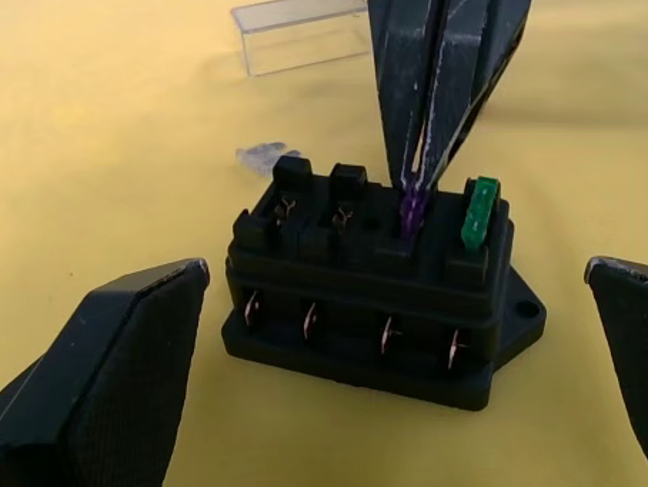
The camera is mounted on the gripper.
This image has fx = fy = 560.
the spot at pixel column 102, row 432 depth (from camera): 64 mm.
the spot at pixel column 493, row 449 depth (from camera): 117 mm.
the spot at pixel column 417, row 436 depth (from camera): 122 mm.
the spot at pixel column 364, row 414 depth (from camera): 127 mm.
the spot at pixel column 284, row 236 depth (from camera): 128 mm.
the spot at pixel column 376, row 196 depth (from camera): 133 mm.
